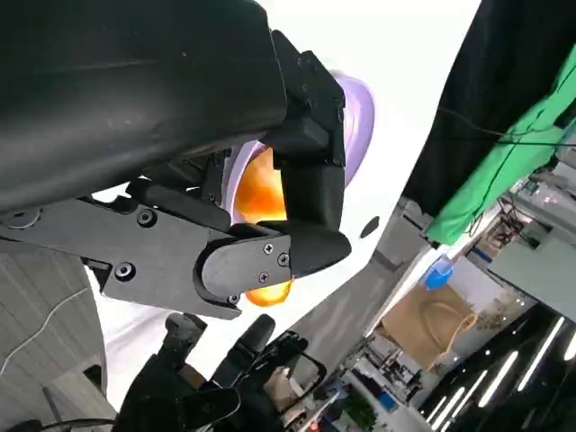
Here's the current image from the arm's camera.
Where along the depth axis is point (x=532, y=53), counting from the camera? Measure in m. 0.61 metres.
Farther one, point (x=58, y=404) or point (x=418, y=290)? Point (x=58, y=404).
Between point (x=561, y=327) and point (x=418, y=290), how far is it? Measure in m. 4.36 metres.
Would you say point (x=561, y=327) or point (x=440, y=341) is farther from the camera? Point (x=561, y=327).
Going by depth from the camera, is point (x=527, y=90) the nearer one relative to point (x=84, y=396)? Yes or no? Yes.
